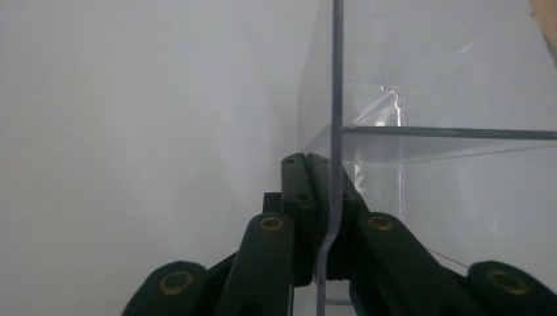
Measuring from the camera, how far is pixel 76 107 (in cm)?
15.6

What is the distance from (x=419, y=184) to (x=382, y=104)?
5.7 cm

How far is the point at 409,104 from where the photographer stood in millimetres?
189

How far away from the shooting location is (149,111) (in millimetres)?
162

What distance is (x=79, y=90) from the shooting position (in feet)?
0.516

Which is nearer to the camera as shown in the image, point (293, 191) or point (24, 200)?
point (293, 191)

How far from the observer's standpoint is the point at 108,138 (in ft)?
0.514

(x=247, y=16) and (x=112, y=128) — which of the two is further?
(x=247, y=16)

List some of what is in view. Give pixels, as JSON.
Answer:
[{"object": "clear plastic organizer", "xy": [368, 140]}]

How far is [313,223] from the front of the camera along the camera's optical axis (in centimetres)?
7.5

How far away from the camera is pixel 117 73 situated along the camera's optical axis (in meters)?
0.162

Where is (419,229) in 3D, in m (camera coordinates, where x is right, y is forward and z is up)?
(0.090, 0.180, -0.045)

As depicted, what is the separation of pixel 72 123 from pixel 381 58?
19.0cm

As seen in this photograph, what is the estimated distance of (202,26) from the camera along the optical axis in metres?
0.174

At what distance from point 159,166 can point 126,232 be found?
39 millimetres

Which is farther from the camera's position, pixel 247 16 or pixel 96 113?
pixel 247 16

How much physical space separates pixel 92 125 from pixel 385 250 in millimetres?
162

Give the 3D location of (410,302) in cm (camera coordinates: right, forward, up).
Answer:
(2.2, 4.8, -2.4)
